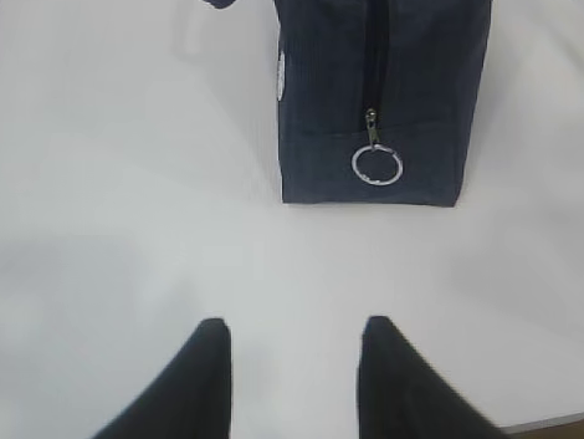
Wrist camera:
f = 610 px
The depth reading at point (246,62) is 50.7 cm.
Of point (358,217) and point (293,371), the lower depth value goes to point (293,371).
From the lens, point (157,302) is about 38.9 cm away.
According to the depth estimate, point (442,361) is 34.9 cm from the camera.
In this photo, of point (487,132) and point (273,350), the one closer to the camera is point (273,350).
